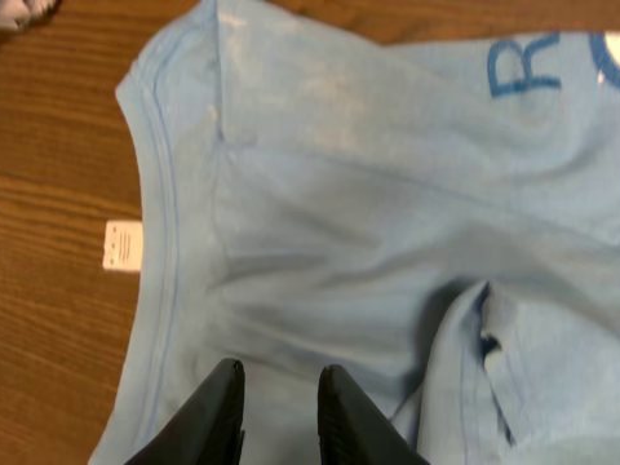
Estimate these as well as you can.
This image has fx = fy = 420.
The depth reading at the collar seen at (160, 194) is 21.5 cm.
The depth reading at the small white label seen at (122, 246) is 22.0 cm.
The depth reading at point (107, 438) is 21.3 cm.
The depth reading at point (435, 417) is 18.3 cm.
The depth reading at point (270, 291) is 20.9 cm.
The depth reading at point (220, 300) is 21.2 cm.
